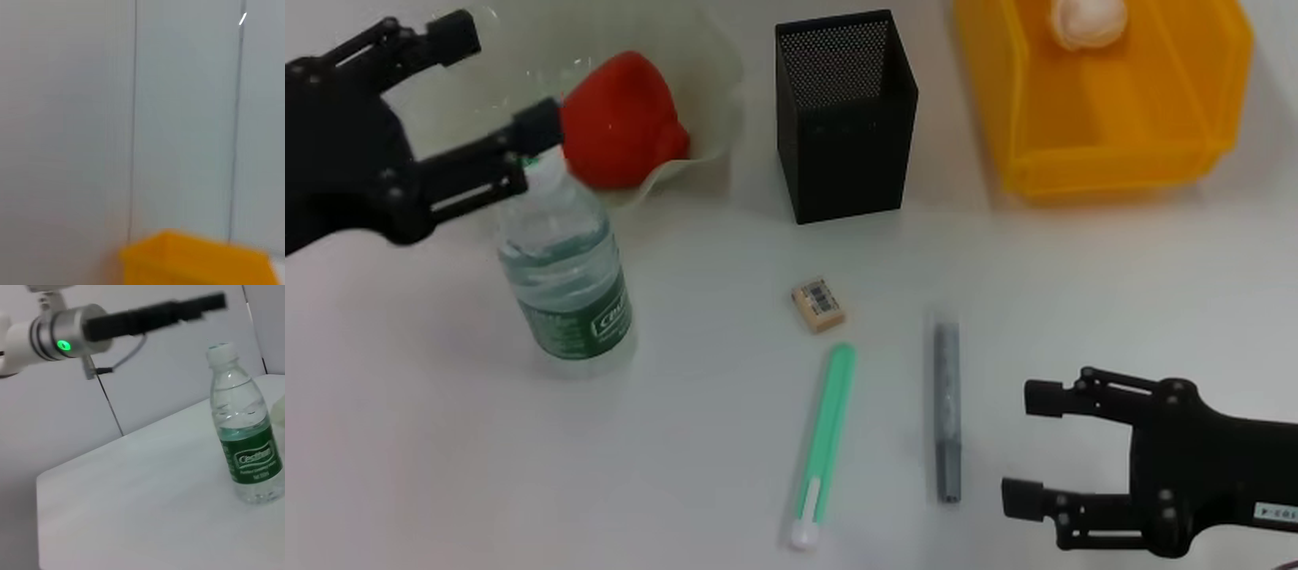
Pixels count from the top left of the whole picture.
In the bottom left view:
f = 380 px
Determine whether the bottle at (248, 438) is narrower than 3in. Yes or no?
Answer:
Yes
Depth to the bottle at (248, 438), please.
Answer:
15.4in
